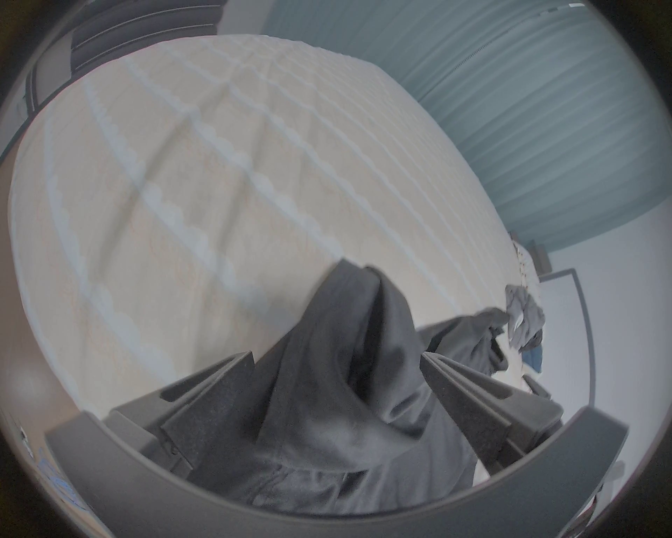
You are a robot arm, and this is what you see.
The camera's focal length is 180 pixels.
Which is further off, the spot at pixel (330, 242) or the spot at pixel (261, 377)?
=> The spot at pixel (330, 242).
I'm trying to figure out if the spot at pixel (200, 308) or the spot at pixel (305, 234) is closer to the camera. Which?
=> The spot at pixel (200, 308).
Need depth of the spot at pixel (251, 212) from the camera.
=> 5.1 in.
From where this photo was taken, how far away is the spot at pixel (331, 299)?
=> 5.2 in.
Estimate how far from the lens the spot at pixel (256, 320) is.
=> 4.4 in.
